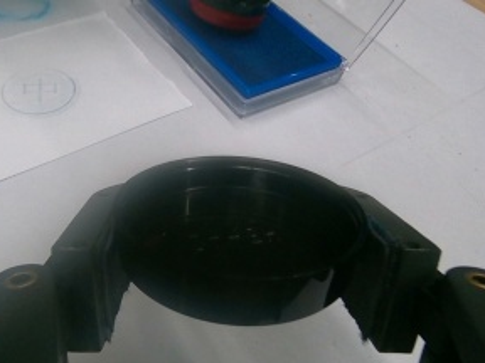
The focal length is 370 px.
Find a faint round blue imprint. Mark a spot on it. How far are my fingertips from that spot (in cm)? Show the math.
Where the fingertips would meet: at (227, 222), depth: about 11.2 cm
Faint round blue imprint: at (39, 88), depth: about 20.5 cm
Ahead = object depth - fingertip depth = 20.5 - 11.2 = 9.3 cm
Right of the fingertips: about -9.8 cm
Down from the fingertips: about -7.0 cm
Total distance = sqrt(ahead^2 + right^2 + down^2) = sqrt(9.3^2 + (-9.8)^2 + (-7.0)^2) = 15.2 cm
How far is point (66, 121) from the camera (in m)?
0.19
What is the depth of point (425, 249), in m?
0.07
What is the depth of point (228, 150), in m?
0.20
